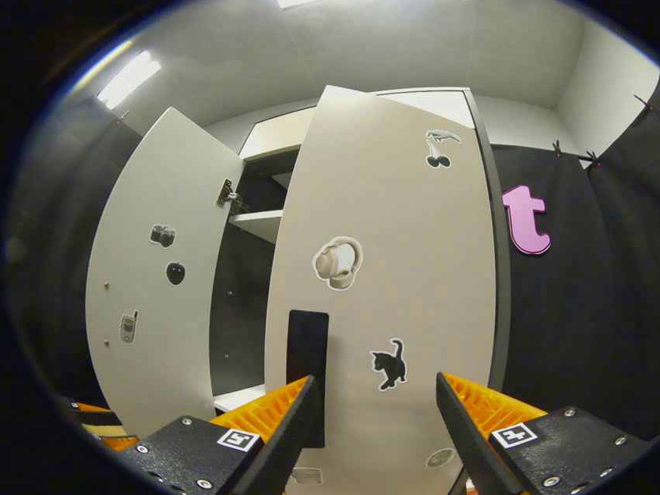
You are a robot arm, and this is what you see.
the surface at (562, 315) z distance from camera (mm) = 488
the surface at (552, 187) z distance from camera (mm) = 637
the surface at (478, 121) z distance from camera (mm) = 337
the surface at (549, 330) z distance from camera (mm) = 492
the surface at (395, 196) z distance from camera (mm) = 277
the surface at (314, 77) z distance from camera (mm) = 1705
